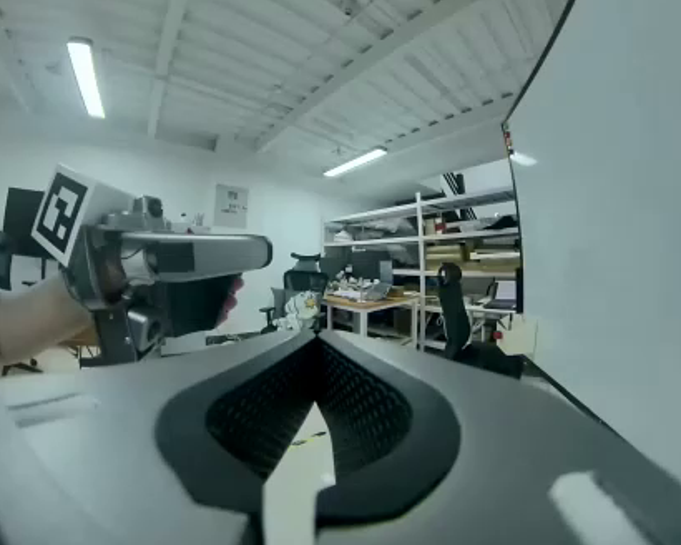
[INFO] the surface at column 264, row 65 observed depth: 1.6 metres
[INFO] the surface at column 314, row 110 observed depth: 2.1 metres
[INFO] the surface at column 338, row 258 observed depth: 3.5 metres
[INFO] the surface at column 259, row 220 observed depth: 3.3 metres
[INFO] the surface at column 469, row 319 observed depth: 2.2 metres
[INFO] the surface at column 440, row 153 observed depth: 3.1 metres
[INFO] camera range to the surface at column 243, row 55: 1.5 metres
